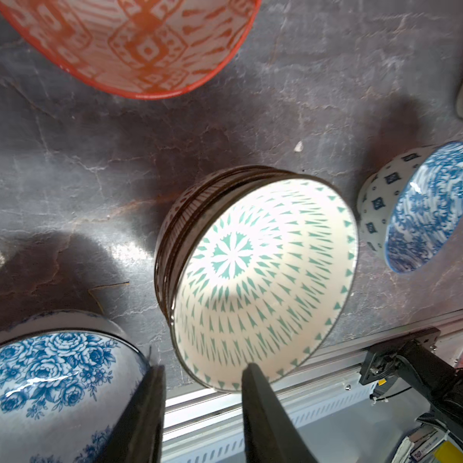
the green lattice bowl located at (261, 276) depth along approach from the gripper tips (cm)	9
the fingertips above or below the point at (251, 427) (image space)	above
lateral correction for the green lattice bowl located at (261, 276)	right
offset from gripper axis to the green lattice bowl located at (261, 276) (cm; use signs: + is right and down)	[4, 3]
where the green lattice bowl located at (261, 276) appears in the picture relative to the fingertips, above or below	above
